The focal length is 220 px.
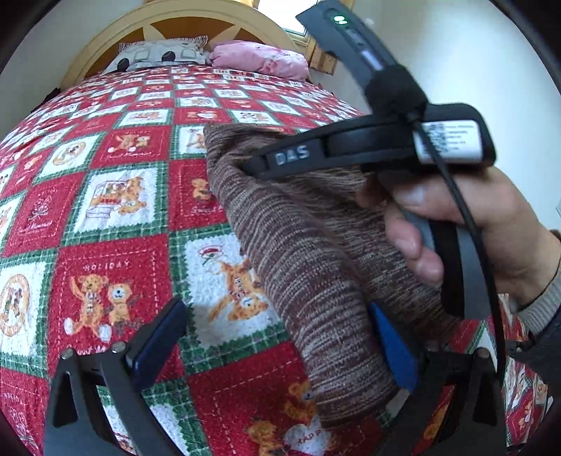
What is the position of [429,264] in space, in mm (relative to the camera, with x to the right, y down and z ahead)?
(89, 15, 98)

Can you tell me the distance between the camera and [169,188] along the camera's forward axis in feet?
0.551

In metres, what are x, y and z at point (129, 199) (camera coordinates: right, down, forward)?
(-0.121, -0.033, 0.148)

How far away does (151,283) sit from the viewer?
113 millimetres

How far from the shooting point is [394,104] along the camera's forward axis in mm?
64

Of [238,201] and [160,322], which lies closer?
[160,322]

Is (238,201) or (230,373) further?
(238,201)

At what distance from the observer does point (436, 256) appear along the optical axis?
0.320 ft

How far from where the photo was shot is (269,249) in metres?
0.119

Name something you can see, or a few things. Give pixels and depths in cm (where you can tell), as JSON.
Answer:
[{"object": "wooden headboard", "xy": [182, 32]}, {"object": "brown knitted garment", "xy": [316, 267], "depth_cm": 10.6}]

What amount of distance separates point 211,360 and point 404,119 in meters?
0.144

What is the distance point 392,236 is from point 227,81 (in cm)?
70.4

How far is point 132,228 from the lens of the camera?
0.133 meters

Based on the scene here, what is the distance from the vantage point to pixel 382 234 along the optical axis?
0.157 metres

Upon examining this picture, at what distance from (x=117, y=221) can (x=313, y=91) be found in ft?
3.314

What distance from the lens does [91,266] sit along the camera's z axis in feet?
0.339

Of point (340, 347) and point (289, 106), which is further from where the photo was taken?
point (289, 106)

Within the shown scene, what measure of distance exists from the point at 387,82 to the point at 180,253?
0.491 feet
